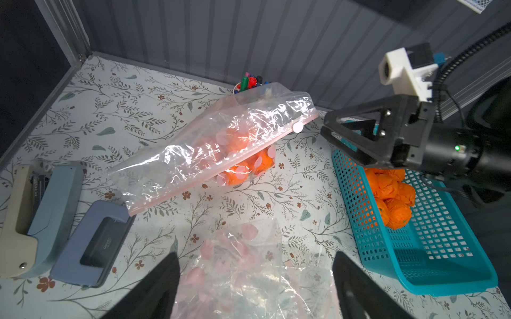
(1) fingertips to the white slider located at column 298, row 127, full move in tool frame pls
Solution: 5.4cm to the right, then 1.9cm up, then 15.8cm forward
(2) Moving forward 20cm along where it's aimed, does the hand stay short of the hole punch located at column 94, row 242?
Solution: Nope
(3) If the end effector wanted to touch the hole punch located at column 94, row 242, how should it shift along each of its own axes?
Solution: 24.0cm to the left, then 13.6cm down, then 12.3cm forward
